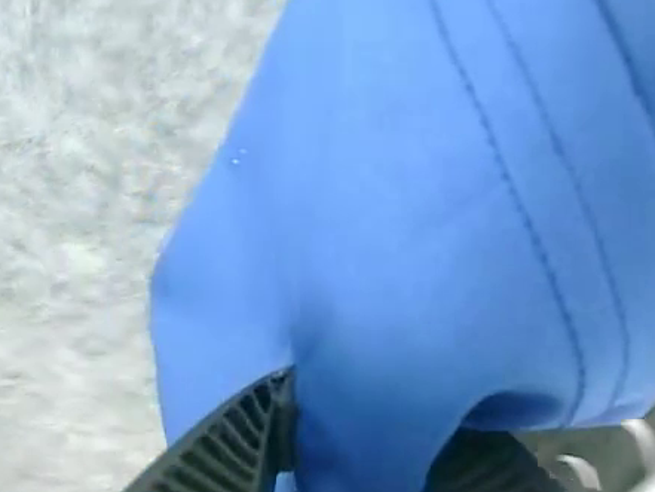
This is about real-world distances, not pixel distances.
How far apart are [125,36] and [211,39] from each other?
3.0 cm

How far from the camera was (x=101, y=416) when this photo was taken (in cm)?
26.7

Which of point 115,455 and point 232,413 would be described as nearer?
point 232,413

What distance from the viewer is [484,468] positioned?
9.9 centimetres

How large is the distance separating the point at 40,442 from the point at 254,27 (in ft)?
0.584

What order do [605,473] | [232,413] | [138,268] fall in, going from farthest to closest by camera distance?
[138,268] > [605,473] > [232,413]

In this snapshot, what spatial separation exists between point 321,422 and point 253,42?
0.166 m

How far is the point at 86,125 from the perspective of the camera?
0.253 metres

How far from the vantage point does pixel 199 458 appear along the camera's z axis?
101 millimetres

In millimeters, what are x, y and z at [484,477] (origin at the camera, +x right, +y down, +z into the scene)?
(23, 34, 97)

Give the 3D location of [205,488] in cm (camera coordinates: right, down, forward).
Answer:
(-1.7, 3.4, 9.6)

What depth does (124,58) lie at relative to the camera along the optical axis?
0.820ft

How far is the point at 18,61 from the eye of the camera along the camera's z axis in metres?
0.253

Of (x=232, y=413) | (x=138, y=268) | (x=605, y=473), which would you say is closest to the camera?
(x=232, y=413)

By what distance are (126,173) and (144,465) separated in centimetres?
11.4

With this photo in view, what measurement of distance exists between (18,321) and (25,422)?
4.0 centimetres

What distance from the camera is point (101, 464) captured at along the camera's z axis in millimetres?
269

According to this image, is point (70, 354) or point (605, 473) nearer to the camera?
point (605, 473)

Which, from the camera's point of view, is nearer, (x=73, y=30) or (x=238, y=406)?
(x=238, y=406)

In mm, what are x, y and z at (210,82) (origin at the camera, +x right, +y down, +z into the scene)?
(-42, -59, 249)

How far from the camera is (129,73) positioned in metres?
0.250

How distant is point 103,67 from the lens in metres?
0.251
